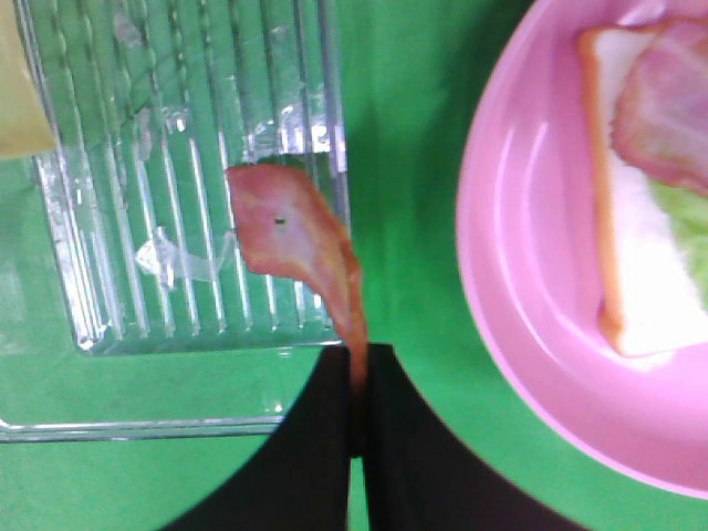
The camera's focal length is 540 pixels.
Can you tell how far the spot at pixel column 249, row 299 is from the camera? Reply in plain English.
Looks like 8.6 in.
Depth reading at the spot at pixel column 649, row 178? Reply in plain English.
About 6.5 in from the camera.
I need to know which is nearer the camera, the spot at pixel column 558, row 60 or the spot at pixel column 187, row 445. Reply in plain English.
Pretty sure it's the spot at pixel column 558, row 60.
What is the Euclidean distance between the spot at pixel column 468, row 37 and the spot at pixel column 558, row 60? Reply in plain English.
About 1.2 in.
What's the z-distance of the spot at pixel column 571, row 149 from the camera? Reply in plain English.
It's about 7.3 in away.
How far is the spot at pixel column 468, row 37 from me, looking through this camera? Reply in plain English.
Somewhere near 7.2 in.
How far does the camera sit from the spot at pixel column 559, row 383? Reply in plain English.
I'd say 7.8 in.
